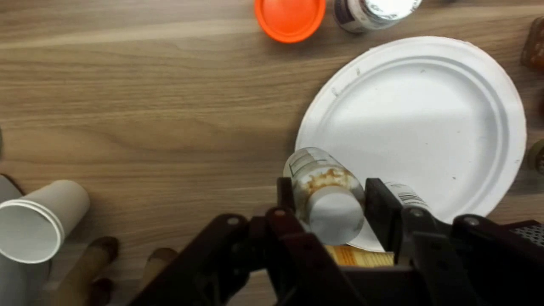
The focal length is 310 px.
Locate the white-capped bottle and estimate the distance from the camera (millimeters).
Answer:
(325,191), 151 millimeters

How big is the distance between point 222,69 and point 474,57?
22.1 cm

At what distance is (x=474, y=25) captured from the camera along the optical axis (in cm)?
27.9

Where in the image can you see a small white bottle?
[407, 196]

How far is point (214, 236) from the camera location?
0.109m

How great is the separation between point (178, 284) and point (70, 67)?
0.282 metres

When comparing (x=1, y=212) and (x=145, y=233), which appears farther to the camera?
(x=145, y=233)

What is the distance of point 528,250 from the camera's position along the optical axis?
4.01 inches

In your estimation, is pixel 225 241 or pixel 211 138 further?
pixel 211 138

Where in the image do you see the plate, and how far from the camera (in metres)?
[425, 127], 0.308 metres

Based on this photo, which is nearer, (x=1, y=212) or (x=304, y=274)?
(x=304, y=274)

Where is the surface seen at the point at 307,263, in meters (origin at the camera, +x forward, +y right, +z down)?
(0.089, 0.010, 0.031)

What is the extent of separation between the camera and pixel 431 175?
12.80 inches

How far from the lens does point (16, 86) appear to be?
292mm

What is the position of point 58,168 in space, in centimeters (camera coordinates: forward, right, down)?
(31.8, -22.0, 1.3)

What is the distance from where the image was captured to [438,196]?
1.089 feet

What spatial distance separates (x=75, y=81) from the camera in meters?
0.291

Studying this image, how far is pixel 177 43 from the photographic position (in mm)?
281

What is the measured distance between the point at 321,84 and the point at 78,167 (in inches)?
10.19

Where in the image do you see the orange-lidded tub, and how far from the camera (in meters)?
(290,17), 0.223 meters

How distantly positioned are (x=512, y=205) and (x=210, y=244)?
36.8 cm
